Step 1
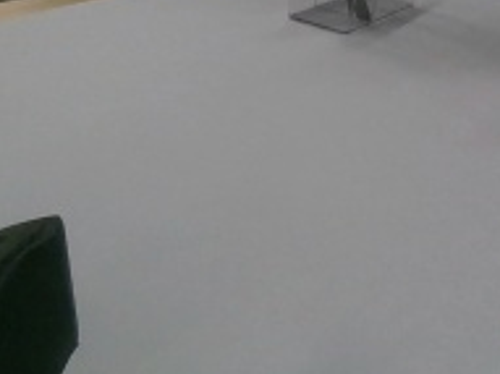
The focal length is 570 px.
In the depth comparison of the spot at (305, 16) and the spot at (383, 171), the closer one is the spot at (383, 171).
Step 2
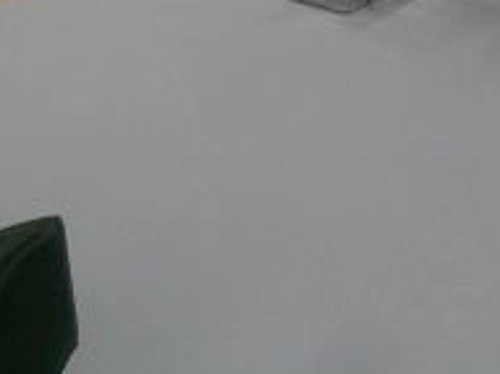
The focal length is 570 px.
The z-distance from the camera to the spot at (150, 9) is 429 mm.
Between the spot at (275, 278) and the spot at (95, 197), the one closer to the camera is the spot at (275, 278).
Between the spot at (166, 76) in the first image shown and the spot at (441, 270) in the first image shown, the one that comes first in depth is the spot at (441, 270) in the first image shown.
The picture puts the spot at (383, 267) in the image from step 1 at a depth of 220 mm.
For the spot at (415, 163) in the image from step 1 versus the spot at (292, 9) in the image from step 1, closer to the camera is the spot at (415, 163) in the image from step 1.
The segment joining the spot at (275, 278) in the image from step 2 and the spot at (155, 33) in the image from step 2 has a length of 245 mm.
